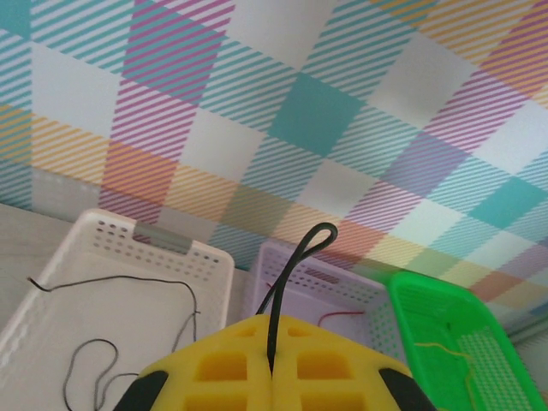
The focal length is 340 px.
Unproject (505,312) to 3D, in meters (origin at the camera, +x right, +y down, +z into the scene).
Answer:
(0.535, 0.239, 0.753)

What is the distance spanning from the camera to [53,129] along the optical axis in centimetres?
40.5

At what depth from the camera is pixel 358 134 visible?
42.1 cm

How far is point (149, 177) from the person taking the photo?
0.461 m

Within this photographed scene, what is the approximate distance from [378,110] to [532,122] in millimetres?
197

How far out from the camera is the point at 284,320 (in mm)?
87

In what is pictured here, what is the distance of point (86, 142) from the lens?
1.375 feet

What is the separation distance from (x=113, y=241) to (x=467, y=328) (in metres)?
0.678

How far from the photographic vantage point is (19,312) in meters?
0.323

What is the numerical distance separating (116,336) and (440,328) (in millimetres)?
618

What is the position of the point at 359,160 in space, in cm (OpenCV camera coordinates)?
(12.0, -6.2, 45.0)

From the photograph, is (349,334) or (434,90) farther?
(349,334)

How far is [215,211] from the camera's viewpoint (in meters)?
0.508

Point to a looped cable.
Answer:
[299,252]

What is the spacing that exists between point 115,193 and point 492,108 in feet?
1.658

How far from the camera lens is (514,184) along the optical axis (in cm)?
48.5

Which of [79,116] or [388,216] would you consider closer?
[79,116]

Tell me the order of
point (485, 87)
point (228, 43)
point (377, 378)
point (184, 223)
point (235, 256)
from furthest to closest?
1. point (235, 256)
2. point (184, 223)
3. point (485, 87)
4. point (228, 43)
5. point (377, 378)
